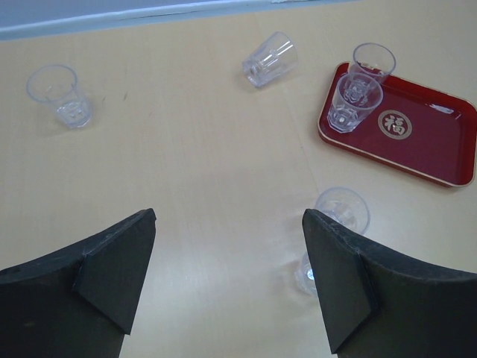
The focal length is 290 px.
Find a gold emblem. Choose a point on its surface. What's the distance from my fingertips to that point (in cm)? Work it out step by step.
Where the fingertips would meet: at (228, 215), depth ≈ 14.9 cm
Gold emblem: at (395, 123), depth ≈ 46.7 cm
Forward = object depth - fingertip depth = 46.7 - 14.9 = 31.8 cm
Right of the fingertips ≈ 25.6 cm
Down from the fingertips ≈ -11.3 cm
Total distance = √(forward² + right² + down²) = √(31.8² + 25.6² + (-11.3)²) = 42.4 cm
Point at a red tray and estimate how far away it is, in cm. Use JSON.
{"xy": [421, 132], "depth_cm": 46.4}
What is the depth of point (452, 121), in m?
0.47
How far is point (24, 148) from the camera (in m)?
0.42
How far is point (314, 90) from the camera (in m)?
0.49
